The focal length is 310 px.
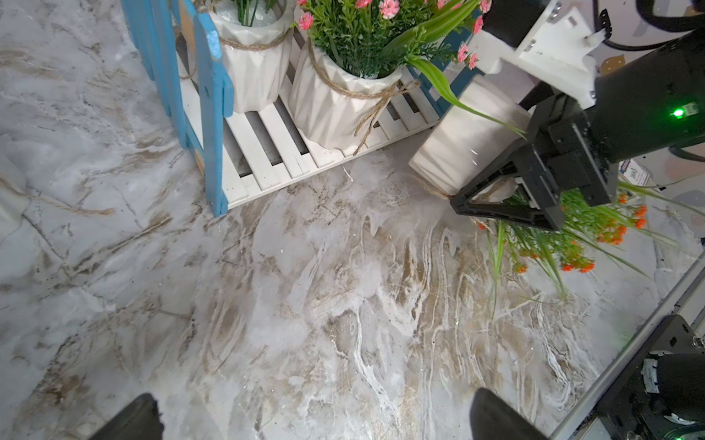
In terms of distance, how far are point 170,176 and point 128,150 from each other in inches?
1.65

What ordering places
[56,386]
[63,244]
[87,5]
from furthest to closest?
[87,5]
[63,244]
[56,386]

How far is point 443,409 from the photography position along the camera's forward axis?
0.28 m

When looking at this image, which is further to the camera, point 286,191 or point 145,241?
point 286,191

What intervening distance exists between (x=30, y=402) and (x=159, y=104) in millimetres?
240

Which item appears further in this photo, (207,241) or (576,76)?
(207,241)

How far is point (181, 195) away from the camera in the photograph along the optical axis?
25.6 centimetres

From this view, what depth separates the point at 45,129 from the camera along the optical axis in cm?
23.1

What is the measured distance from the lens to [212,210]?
26.1cm

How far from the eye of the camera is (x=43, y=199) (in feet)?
0.70

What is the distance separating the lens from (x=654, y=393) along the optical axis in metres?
0.37

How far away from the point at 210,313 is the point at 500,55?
0.903 ft

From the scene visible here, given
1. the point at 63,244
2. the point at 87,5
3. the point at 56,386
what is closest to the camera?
the point at 56,386

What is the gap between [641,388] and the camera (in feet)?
1.21

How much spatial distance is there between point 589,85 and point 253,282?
0.27 meters

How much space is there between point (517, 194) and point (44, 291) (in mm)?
371

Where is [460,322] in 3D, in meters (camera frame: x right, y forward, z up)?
(0.106, 0.322, -0.097)

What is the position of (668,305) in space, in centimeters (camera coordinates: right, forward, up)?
(40.7, 45.4, -10.5)

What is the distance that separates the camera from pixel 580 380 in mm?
355

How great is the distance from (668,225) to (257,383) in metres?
0.63

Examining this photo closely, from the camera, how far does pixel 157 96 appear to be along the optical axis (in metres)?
0.28

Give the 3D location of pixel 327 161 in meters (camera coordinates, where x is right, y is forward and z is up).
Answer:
(-0.027, 0.307, 0.054)

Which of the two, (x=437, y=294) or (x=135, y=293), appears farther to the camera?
(x=437, y=294)
